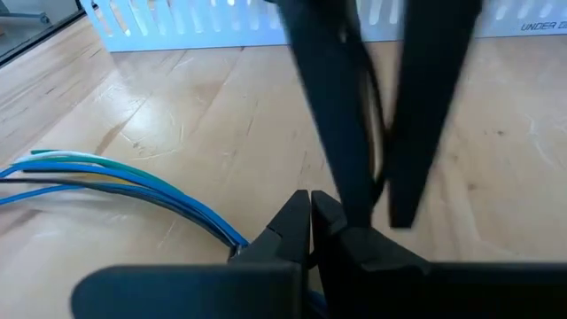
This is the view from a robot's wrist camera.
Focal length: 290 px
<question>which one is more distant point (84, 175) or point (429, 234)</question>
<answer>point (84, 175)</answer>
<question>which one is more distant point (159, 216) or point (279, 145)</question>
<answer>point (279, 145)</answer>
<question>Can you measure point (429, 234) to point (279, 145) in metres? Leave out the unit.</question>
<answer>0.079</answer>
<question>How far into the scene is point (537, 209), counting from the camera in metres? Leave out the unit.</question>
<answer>0.109</answer>
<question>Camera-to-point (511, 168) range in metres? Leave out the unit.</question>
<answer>0.123</answer>
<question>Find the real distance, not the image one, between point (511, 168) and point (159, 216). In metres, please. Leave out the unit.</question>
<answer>0.154</answer>
